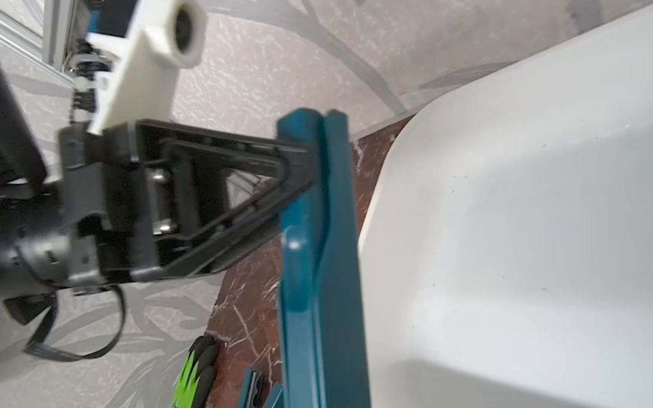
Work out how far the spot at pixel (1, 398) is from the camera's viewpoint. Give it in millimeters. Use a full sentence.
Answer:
Seen from the camera, the spot at pixel (1, 398) lies at a depth of 538 mm.
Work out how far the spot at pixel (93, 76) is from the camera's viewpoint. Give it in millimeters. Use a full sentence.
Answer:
Seen from the camera, the spot at pixel (93, 76) lies at a depth of 204 mm.
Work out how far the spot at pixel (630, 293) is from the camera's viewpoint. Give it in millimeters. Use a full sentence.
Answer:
Seen from the camera, the spot at pixel (630, 293) lies at a depth of 246 mm.
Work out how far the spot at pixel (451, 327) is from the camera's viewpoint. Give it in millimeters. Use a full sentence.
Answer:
Seen from the camera, the spot at pixel (451, 327) lies at a depth of 315 mm.
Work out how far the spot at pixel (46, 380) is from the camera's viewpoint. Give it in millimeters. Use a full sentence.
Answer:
Seen from the camera, the spot at pixel (46, 380) lies at a depth of 577 mm.
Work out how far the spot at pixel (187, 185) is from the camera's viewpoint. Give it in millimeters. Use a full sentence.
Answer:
Seen from the camera, the spot at pixel (187, 185) lies at a depth of 174 mm.
